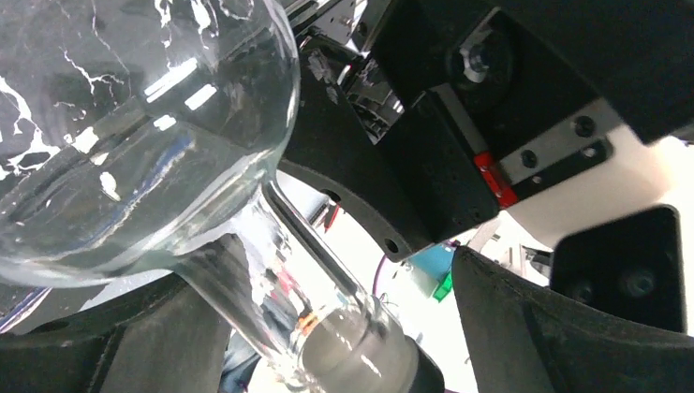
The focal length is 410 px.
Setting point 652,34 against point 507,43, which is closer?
point 652,34

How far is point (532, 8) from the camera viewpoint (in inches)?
3.00

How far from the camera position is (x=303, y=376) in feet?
0.319

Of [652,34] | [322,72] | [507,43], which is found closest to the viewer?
[652,34]

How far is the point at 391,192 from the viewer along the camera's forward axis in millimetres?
166

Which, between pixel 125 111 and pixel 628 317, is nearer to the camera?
pixel 125 111

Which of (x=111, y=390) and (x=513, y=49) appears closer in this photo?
(x=111, y=390)

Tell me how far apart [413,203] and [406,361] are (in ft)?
0.254

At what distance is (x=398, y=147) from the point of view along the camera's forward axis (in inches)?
6.38

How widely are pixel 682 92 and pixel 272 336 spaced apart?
0.096m

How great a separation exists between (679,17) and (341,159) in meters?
0.115

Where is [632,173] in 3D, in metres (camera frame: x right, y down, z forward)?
(0.077, -0.006, 0.107)

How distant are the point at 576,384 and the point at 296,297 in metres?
0.060

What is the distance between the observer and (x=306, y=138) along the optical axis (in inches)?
6.30

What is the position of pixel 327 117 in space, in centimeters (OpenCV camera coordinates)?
(-0.8, -3.3, 16.7)

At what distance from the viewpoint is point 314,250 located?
0.337 feet

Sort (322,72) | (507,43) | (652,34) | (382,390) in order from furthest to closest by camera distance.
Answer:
(322,72)
(507,43)
(382,390)
(652,34)

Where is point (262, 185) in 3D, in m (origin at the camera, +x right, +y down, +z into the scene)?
(-0.021, -0.003, 0.102)

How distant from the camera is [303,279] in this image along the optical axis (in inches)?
3.90

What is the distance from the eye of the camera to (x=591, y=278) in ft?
0.387

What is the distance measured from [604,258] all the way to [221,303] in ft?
0.353

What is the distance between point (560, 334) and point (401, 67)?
11.9 centimetres

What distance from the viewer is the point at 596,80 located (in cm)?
7.6
